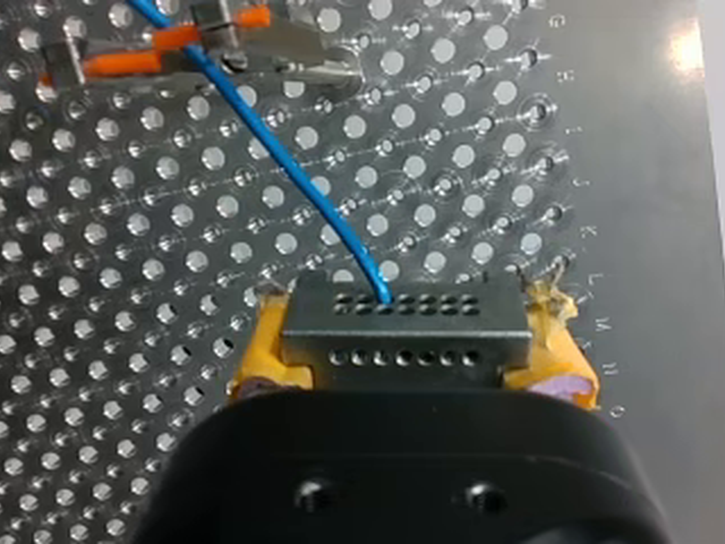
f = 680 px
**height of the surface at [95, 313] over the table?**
0.0 centimetres

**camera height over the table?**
27.1 centimetres

